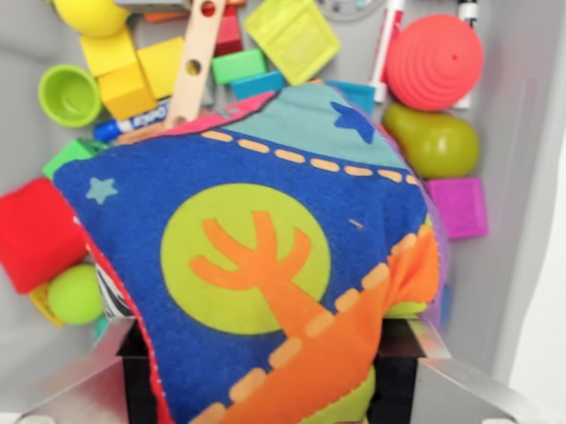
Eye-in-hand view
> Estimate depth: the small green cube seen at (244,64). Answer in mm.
400 mm
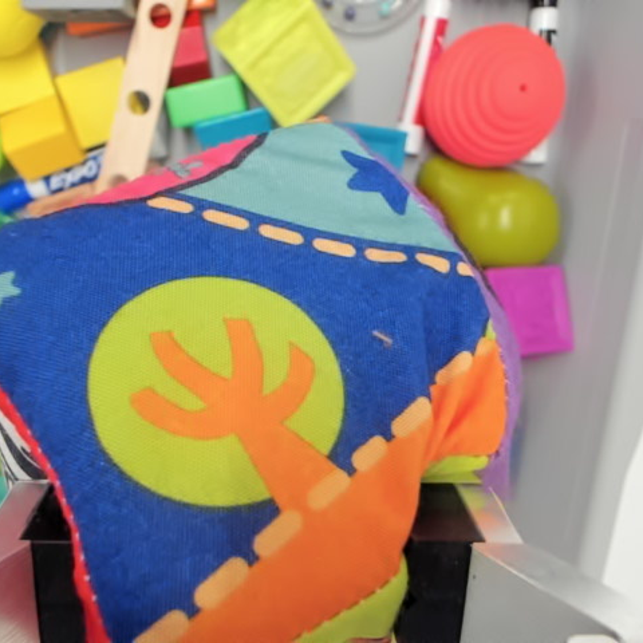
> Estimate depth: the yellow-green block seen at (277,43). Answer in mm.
381 mm
